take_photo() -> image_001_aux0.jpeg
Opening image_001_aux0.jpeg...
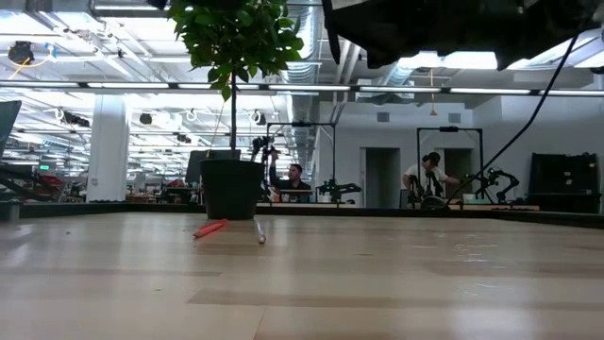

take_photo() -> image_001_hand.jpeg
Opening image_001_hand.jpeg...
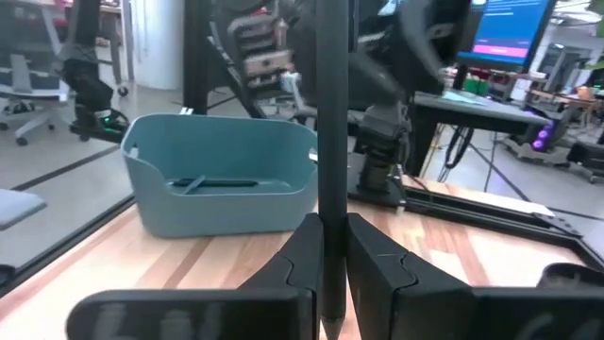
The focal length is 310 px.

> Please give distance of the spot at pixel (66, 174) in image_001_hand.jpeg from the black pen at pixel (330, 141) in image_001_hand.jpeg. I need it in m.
2.54
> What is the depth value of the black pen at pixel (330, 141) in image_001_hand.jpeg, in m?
0.10
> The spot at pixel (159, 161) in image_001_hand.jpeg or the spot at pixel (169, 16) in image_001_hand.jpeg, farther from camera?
spot at pixel (169, 16) in image_001_hand.jpeg
